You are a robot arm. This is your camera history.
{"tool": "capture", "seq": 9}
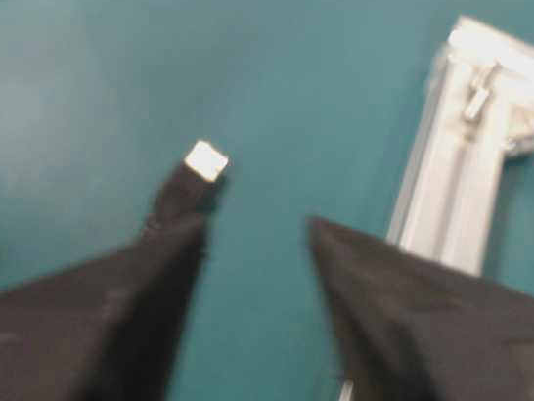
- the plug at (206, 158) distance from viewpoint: 23.7cm
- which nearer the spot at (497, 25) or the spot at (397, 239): The spot at (397, 239)
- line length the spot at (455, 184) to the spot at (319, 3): 11.2cm
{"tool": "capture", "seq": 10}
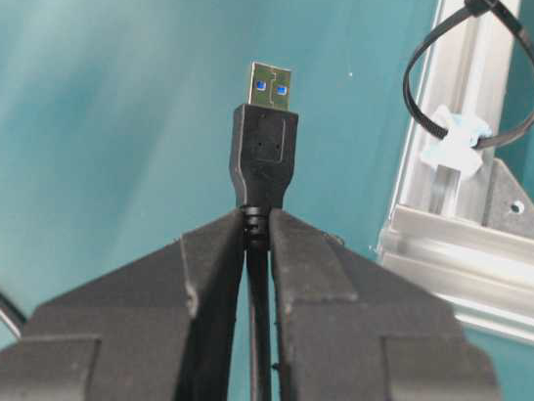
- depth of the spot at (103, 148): 27.0cm
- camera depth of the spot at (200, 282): 10.0cm
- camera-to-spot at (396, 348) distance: 7.8cm
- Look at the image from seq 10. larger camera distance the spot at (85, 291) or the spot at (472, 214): The spot at (472, 214)
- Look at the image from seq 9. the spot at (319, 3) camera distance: 29.2cm
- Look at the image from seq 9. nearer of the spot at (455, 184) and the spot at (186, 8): The spot at (455, 184)
